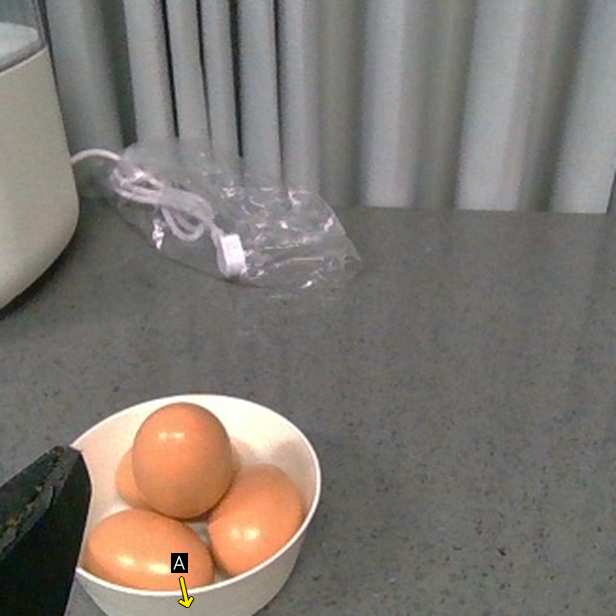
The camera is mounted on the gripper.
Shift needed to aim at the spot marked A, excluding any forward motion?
5.8 cm to the left, 17.4 cm down.
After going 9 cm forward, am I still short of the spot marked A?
Yep.
